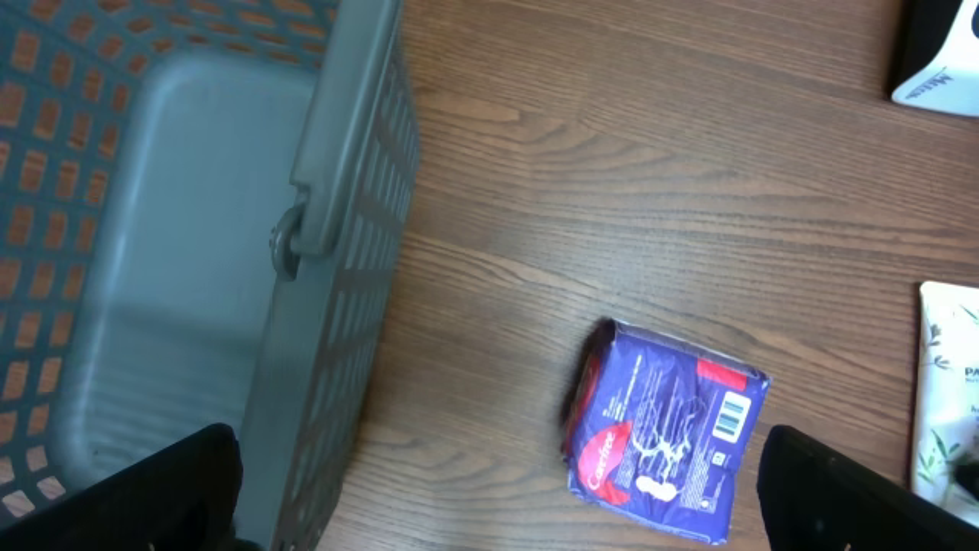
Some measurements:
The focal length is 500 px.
The side-to-side move that centers the gripper on the purple pack seen at (667, 403) is 0.124 meters right.
Relative to the jaws, the side-to-side position of the black barcode seen at (736, 404) is 0.173 meters right.
